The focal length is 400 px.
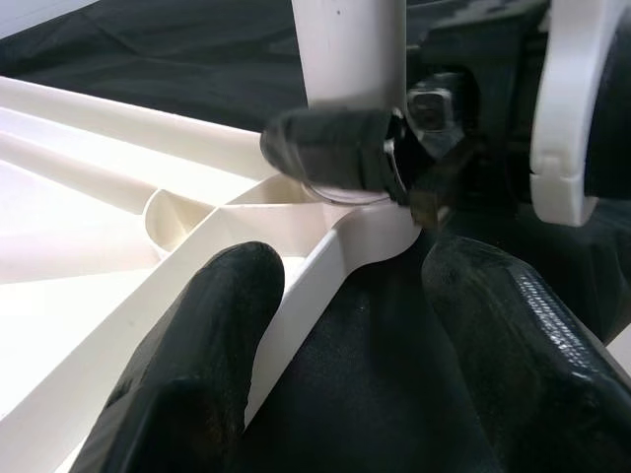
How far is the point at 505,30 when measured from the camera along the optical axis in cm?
8.9

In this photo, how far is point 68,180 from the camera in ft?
0.672

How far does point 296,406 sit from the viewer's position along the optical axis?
0.420ft

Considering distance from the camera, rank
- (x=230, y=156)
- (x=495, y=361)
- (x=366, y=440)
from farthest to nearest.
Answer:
1. (x=230, y=156)
2. (x=366, y=440)
3. (x=495, y=361)

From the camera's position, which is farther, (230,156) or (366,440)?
(230,156)

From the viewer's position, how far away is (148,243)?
0.155m

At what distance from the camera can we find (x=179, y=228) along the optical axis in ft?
0.541

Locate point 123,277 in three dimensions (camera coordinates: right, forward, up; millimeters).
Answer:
(-77, 160, -17)

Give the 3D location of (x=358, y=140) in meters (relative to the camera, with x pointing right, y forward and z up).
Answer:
(0.010, 0.103, 0.024)

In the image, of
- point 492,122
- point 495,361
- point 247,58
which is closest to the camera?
point 495,361

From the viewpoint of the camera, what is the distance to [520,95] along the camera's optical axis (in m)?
0.091

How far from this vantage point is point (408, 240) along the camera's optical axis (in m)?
0.157

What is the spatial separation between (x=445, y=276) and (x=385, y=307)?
5.9 cm

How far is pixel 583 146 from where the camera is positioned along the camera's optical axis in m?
0.083

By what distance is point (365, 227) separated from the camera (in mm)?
142

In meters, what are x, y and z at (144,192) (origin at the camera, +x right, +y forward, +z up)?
(-0.078, 0.181, 0.018)

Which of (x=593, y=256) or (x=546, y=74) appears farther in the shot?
(x=593, y=256)

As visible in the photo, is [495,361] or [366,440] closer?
[495,361]

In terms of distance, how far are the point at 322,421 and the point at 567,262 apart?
10.8 cm

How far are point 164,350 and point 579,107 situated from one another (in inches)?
3.49

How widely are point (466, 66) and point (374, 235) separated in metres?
0.066

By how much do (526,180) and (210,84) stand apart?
0.247m

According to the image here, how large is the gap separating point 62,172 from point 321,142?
0.537 feet
